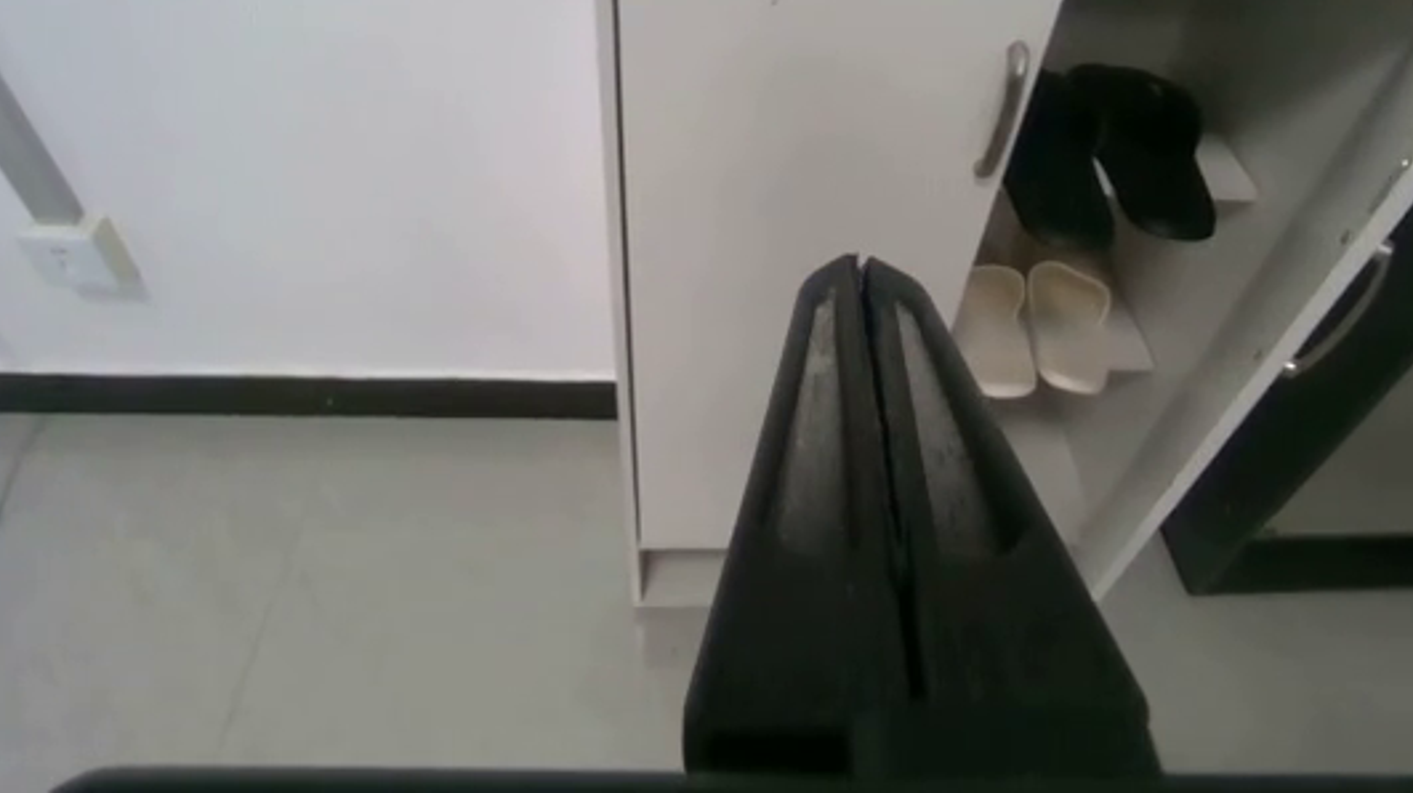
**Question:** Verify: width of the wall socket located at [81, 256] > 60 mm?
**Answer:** yes

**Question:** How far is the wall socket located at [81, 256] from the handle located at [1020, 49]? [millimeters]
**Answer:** The distance from the wall socket located at [81, 256] to the handle located at [1020, 49] is 1061 mm.

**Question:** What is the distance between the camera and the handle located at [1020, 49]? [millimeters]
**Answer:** The handle located at [1020, 49] appears at a camera distance of 555 mm.

